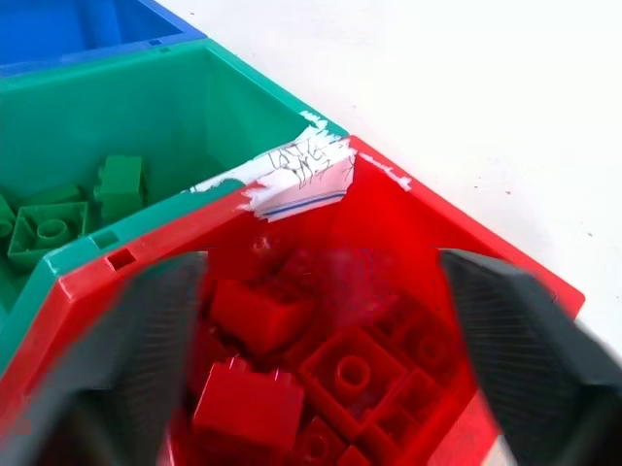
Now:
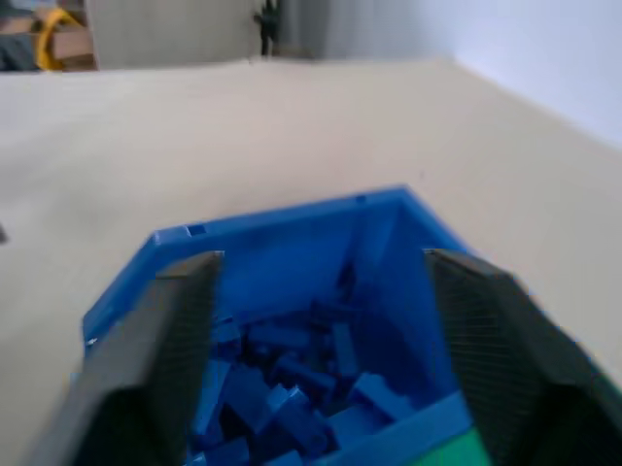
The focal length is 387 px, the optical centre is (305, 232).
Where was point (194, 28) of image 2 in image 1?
out of view
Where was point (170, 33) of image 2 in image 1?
out of view
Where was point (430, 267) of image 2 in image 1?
on the gripper
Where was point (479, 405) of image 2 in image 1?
on the gripper
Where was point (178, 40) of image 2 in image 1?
out of view
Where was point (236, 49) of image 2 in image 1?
out of view
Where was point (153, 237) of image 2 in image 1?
moved
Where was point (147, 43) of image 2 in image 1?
out of view
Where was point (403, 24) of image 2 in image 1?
out of view
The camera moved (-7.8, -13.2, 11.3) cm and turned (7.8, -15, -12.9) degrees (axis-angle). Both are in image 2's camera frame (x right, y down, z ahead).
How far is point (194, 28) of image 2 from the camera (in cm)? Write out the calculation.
Same point in image 1: out of view, so can't triangulate
Depth by eye ≈ 81.7 cm
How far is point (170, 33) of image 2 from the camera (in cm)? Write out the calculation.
Same point in image 1: out of view, so can't triangulate
Depth by eye ≈ 80.8 cm
